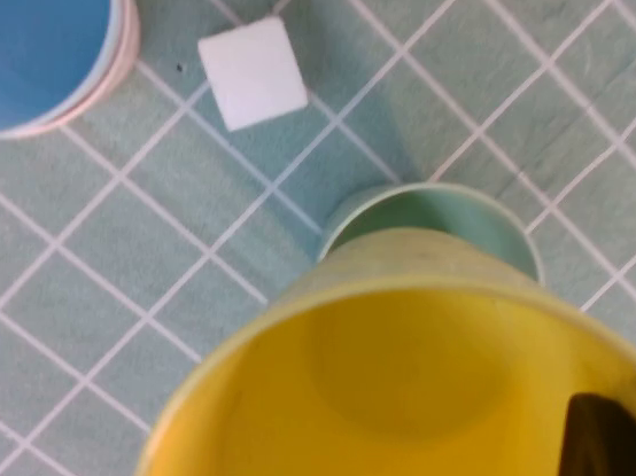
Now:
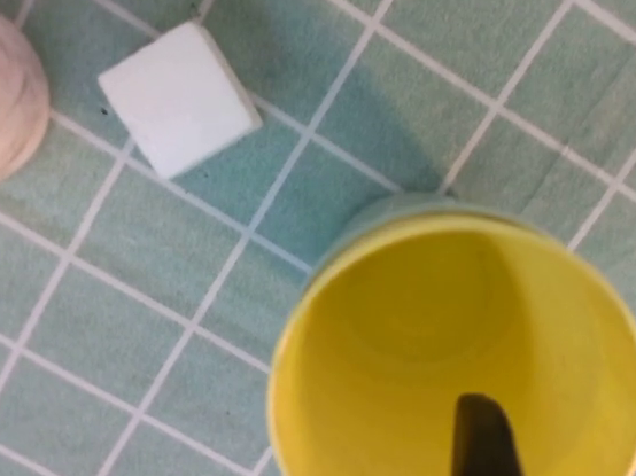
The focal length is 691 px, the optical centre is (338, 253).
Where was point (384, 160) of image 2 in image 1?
[388, 153]
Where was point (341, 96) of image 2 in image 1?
[367, 98]
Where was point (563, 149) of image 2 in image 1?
[519, 173]
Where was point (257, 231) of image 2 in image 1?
[280, 187]
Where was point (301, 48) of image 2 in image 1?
[345, 55]
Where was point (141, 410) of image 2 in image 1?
[150, 314]
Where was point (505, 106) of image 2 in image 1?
[485, 133]
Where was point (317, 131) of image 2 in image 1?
[344, 120]
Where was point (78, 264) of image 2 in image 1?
[127, 184]
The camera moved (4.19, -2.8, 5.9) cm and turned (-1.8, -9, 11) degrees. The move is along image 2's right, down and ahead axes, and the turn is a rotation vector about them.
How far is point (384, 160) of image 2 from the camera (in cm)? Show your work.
Match in image 1: (388, 153)
Lens distortion: small
Without the rotation = (388, 153) rotated by (1.8, 9, -11) degrees = (476, 110)
Disparity in x = 476 − 384 = 92 px
Pixels from centre = 476 − 338 = 138 px
Depth = (focal length × move right − pixels from centre × move ahead) ÷ disparity = (691 × 4.19 − 138 × 5.9) ÷ 92 = (2895.29 − 814.2) ÷ 92 = 2081.09 ÷ 92 = 22.6 cm
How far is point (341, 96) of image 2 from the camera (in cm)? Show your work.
Match in image 1: (367, 98)
Lens distortion: small
Without the rotation = (367, 98) rotated by (1.8, 9, -11) degrees = (444, 59)
Disparity in x = 444 − 341 = 103 px
Pixels from centre = 444 − 338 = 106 px
Depth = (focal length × move right − pixels from centre × move ahead) ÷ disparity = (691 × 4.19 − 106 × 5.9) ÷ 103 = (2895.29 − 625.4) ÷ 103 = 2269.89 ÷ 103 = 22.0 cm
